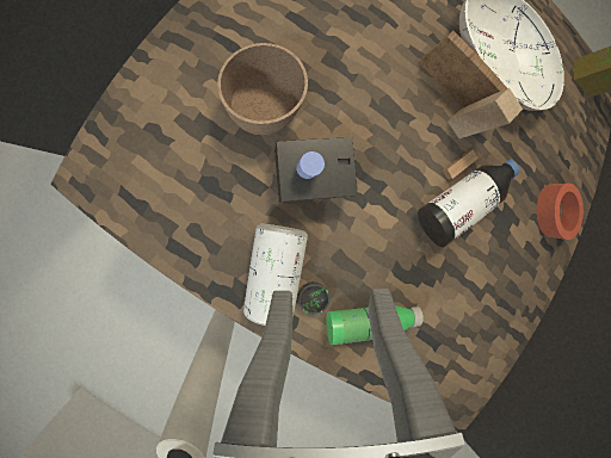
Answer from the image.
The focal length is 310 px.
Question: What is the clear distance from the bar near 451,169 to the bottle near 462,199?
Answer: 10 millimetres

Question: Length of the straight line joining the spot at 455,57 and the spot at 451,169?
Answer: 171 millimetres

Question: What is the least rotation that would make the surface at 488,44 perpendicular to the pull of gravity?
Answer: 0°

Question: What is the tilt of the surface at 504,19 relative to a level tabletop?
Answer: 38°

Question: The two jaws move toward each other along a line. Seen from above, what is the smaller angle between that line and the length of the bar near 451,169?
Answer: 34°

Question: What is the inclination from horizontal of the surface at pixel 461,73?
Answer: 90°

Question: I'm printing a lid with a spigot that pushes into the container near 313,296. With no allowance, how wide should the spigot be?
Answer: 39 millimetres

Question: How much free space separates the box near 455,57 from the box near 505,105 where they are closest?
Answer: 6 millimetres

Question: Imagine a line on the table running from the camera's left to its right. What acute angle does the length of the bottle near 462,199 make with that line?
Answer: 31°

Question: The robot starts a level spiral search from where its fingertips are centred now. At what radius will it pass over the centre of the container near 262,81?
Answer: 200 millimetres

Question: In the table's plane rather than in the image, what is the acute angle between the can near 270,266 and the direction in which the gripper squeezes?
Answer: 79°

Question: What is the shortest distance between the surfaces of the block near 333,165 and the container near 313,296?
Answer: 114 millimetres

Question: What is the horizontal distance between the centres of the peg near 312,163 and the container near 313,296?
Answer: 174 millimetres

